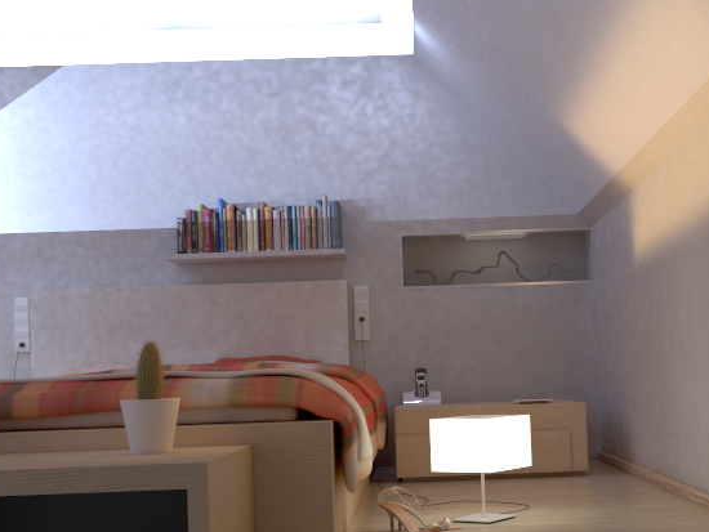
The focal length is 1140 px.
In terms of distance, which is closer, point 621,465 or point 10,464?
point 10,464

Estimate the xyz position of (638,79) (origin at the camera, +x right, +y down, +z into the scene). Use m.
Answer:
(0.95, -0.62, 3.78)

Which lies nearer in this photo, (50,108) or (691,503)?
(691,503)

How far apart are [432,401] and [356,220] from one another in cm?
107

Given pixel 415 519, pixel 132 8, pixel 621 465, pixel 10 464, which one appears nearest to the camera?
pixel 10 464

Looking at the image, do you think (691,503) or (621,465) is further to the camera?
(621,465)

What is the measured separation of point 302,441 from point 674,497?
166 centimetres

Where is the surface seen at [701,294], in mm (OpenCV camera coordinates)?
(1151, 93, 3718)

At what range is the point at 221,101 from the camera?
6.24m

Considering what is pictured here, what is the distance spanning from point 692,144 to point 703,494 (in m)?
1.17

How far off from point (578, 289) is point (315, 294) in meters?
1.40

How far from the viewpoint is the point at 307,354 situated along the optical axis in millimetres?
5977

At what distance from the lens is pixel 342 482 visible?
11.1ft

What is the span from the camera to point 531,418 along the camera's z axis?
199 inches

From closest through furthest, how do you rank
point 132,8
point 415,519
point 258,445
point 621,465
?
point 258,445 → point 415,519 → point 621,465 → point 132,8

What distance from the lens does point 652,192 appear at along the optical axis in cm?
445

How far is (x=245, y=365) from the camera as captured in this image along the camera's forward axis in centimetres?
503

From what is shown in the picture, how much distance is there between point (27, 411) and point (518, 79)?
267cm

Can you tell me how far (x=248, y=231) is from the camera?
5961 millimetres

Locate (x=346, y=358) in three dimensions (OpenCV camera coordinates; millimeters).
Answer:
(-42, 485, 5964)

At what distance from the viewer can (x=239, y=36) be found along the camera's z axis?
6.27 m

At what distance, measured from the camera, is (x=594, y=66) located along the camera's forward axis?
4023 mm

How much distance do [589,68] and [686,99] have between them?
1.90 ft
